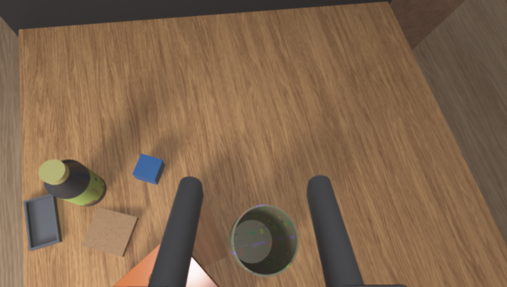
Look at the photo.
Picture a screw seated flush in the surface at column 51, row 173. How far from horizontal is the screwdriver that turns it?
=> 90 deg
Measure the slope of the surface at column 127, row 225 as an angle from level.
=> 11 deg
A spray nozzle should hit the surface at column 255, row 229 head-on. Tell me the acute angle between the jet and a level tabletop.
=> 90 deg
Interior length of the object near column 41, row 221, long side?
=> 7 centimetres
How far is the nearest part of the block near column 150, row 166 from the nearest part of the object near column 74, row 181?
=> 5 centimetres
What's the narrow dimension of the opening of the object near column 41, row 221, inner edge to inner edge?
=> 4 centimetres
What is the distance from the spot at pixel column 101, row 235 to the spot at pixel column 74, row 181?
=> 12 centimetres
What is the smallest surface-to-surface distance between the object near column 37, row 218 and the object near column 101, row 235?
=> 3 centimetres
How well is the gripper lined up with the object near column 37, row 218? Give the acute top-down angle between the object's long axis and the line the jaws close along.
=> 72 deg
